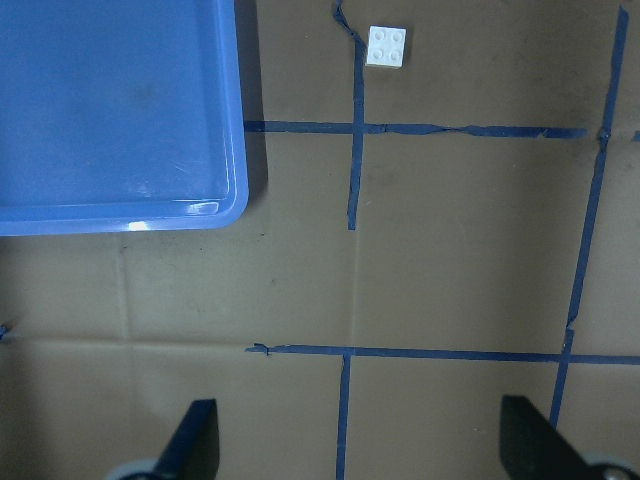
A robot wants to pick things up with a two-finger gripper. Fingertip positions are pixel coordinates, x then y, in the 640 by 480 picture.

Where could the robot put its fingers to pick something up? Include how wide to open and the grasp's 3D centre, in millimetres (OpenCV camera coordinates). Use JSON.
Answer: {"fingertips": [[356, 45], [413, 52]], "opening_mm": 53, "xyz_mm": [58, -177, 430]}

